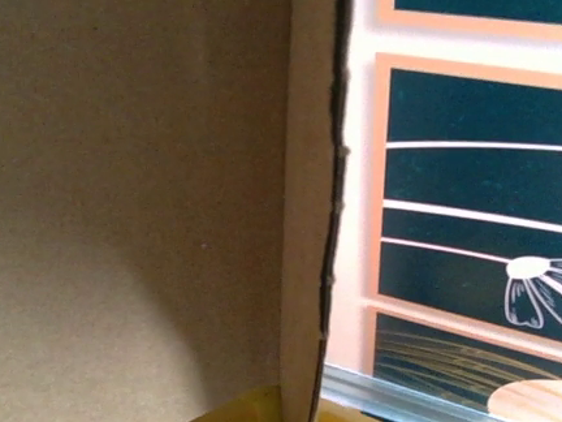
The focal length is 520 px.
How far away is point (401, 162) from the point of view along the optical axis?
0.42m

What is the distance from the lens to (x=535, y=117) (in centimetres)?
34.6

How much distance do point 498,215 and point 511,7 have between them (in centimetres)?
18.2

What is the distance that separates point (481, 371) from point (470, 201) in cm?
32.0

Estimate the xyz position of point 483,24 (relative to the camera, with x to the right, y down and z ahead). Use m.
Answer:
(0.121, -0.112, 0.312)

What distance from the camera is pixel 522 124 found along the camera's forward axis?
35.4 centimetres

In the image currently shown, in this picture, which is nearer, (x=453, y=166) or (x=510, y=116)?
(x=510, y=116)

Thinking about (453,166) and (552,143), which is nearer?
(552,143)

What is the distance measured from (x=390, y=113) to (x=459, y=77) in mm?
58

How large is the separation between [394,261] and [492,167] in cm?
16.9

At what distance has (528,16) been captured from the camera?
298 mm

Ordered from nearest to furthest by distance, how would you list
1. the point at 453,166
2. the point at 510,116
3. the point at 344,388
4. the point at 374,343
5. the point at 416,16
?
the point at 416,16 < the point at 510,116 < the point at 453,166 < the point at 374,343 < the point at 344,388

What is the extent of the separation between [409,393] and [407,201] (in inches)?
17.12

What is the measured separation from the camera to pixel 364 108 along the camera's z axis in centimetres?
39.1

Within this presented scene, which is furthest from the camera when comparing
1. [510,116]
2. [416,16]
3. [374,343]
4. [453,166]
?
[374,343]

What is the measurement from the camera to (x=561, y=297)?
1.568ft

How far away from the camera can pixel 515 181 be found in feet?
1.29

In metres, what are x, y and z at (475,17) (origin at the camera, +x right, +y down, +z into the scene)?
(0.116, -0.115, 0.310)

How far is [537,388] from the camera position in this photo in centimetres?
62.6

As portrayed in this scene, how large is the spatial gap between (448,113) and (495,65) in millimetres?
49

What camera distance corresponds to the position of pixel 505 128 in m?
0.36

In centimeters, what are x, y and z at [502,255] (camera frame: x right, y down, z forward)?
(20.0, 4.1, 46.3)
